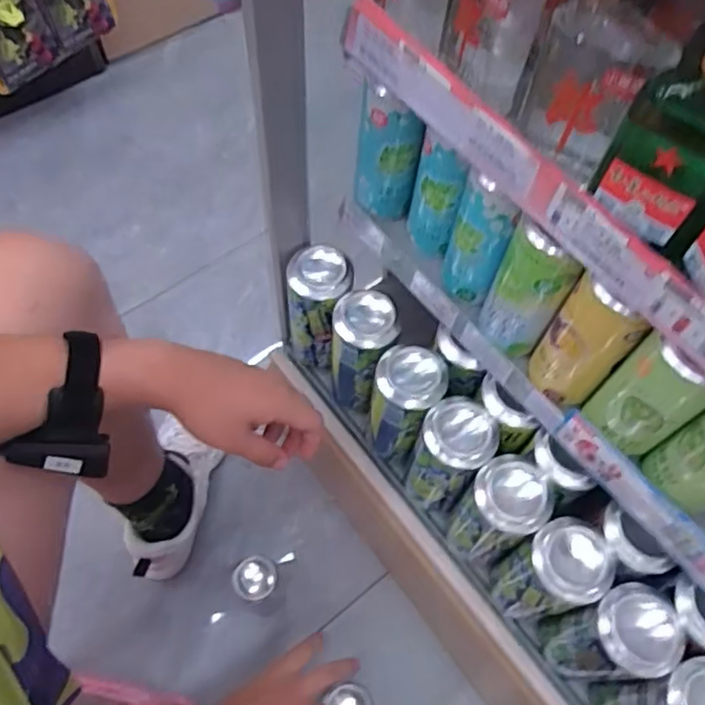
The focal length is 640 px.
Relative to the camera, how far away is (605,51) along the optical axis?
349mm

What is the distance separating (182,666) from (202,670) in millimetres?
30

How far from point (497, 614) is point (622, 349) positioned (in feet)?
1.137

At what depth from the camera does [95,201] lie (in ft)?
4.885

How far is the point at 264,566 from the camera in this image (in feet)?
2.577

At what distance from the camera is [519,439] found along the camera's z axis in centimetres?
58.4

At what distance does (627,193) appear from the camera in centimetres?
35.2

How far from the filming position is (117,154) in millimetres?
1553

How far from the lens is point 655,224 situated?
354 millimetres

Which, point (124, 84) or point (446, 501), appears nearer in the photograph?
point (446, 501)

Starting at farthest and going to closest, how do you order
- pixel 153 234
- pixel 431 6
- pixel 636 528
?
pixel 153 234 > pixel 636 528 > pixel 431 6

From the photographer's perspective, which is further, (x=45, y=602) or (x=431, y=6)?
(x=45, y=602)

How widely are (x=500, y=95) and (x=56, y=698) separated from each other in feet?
2.018

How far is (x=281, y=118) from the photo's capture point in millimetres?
661

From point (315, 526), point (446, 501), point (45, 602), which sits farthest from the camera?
point (315, 526)

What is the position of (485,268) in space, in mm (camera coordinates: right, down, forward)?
(110, -69, 528)

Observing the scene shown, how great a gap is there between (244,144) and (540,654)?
1.187 meters

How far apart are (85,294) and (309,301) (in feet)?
0.675

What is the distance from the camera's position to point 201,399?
0.485 m

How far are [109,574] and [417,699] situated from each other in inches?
18.93

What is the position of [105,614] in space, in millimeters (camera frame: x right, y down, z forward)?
(-359, 381, 931)

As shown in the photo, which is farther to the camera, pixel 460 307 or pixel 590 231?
pixel 460 307

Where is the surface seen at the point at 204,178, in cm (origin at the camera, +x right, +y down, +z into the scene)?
(-32.9, -38.7, 142.3)
